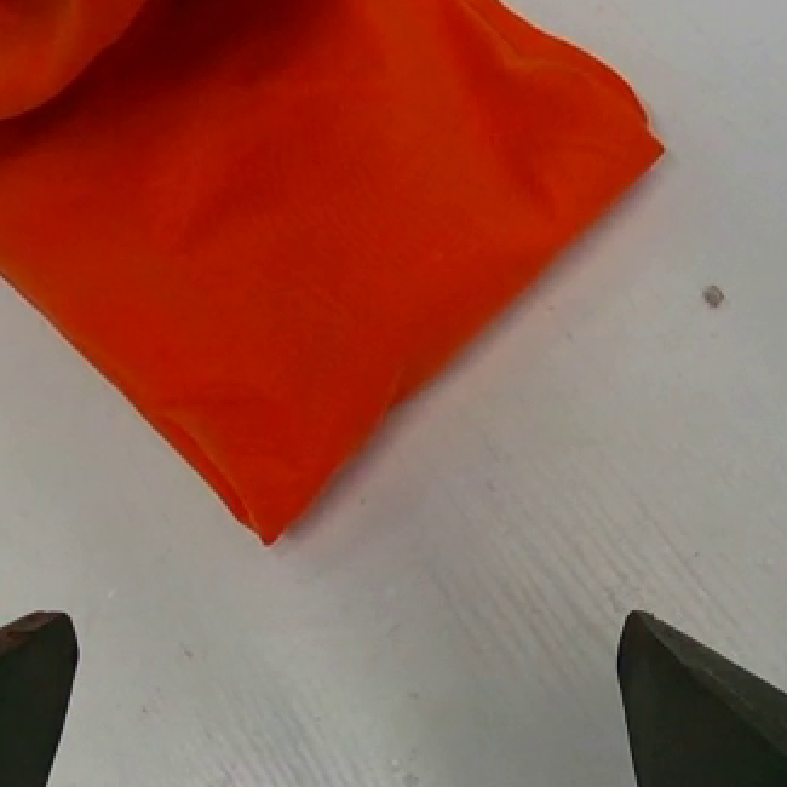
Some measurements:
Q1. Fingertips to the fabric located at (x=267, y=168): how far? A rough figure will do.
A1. Close to 17 centimeters.

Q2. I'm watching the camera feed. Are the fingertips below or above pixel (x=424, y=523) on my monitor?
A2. In the frame, the fingertips are below pixel (x=424, y=523).

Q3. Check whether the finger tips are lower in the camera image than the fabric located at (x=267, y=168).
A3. Yes.

